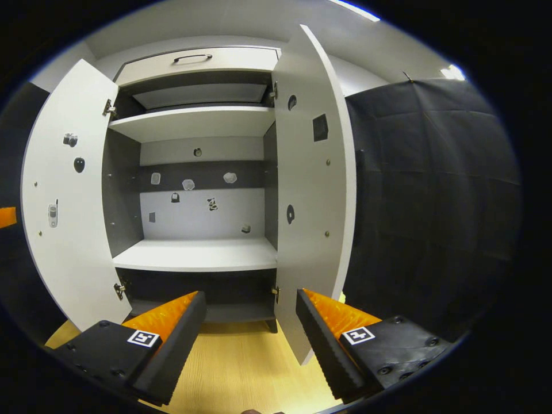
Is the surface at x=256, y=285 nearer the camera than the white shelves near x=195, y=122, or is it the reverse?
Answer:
The white shelves near x=195, y=122.
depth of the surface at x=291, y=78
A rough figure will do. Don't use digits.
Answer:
Twenty-nine centimetres.
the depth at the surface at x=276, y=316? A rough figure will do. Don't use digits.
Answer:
Forty-three centimetres.
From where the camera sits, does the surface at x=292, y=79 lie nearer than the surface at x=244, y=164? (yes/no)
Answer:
Yes.
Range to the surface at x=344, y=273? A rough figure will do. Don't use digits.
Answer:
Nineteen centimetres.
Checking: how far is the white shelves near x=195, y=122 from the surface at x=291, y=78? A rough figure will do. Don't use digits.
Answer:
Thirty-four centimetres.
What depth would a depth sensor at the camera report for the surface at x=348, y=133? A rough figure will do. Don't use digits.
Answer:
Eighteen centimetres.
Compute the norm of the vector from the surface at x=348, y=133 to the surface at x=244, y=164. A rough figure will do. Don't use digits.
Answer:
Fifty-five centimetres.
